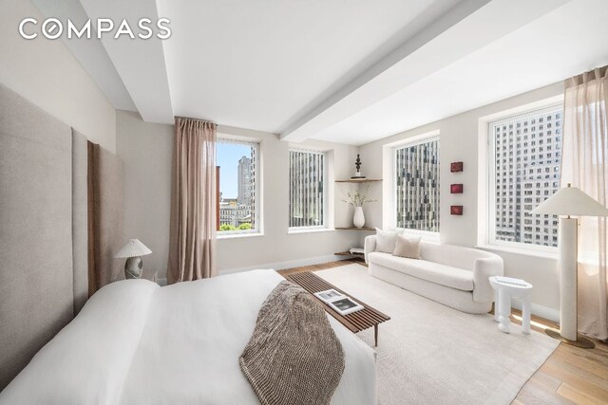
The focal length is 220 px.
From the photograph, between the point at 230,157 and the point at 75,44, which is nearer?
the point at 75,44

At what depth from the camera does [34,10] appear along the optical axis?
54.6 inches

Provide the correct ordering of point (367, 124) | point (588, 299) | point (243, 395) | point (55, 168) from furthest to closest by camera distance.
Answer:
1. point (367, 124)
2. point (588, 299)
3. point (55, 168)
4. point (243, 395)

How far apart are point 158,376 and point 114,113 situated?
3.44m

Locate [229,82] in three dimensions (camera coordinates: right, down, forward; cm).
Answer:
(-83, -133, 242)

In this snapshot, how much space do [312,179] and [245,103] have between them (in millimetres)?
2482

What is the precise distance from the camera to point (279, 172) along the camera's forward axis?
4246mm

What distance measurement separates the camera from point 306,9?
148cm

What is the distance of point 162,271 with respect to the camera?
333cm

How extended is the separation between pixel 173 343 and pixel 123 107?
10.7ft

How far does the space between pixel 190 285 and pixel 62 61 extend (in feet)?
6.88

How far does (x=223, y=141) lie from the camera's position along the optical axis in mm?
4031

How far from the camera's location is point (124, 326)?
1178 millimetres

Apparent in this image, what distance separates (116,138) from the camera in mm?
3043

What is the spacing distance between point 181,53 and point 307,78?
3.89ft

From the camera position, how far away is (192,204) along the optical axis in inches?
134

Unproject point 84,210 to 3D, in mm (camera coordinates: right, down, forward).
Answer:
(-1619, 56, 1604)

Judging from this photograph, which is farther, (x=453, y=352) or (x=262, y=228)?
(x=262, y=228)

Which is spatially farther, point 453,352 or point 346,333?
point 453,352

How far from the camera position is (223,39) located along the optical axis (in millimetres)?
1766

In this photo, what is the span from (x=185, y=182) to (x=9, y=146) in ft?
7.91

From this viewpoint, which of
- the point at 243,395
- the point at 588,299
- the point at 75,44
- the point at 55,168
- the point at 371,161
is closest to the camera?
the point at 243,395

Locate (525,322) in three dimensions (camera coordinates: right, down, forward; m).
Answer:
(2.18, 1.18, 2.14)
